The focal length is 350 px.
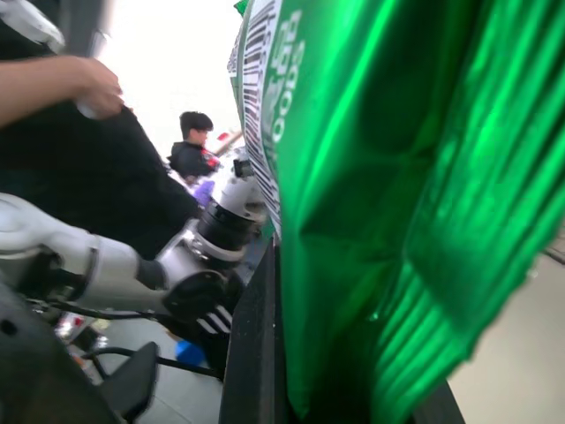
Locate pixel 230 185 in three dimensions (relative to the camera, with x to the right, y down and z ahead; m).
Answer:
(-0.044, -0.024, 0.319)

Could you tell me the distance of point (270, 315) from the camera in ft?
0.213

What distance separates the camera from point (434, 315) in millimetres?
53

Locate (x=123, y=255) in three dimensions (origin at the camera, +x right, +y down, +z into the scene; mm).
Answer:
(-145, 42, 321)

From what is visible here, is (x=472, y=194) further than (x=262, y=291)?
No

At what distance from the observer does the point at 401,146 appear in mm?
51

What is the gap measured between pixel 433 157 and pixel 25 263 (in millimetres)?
303

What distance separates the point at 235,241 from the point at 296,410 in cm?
28.3

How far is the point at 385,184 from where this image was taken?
0.054m

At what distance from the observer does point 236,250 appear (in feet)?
1.161

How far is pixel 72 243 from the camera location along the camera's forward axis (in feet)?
0.943

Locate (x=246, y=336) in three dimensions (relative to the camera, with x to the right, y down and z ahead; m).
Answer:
(-0.006, 0.024, 0.065)

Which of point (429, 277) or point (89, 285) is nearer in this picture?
point (429, 277)

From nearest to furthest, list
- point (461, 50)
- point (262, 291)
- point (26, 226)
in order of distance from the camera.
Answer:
point (461, 50) → point (262, 291) → point (26, 226)

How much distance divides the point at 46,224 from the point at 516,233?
31.9 centimetres

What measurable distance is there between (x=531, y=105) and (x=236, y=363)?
0.059 meters

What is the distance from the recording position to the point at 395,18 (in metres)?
0.047

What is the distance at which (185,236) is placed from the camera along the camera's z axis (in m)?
0.352

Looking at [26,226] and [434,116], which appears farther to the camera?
[26,226]

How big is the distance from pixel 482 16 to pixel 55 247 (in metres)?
0.313

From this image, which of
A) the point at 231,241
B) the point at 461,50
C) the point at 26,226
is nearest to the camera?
the point at 461,50

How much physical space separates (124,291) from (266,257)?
0.918 feet

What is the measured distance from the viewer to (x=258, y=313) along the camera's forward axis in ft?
0.221
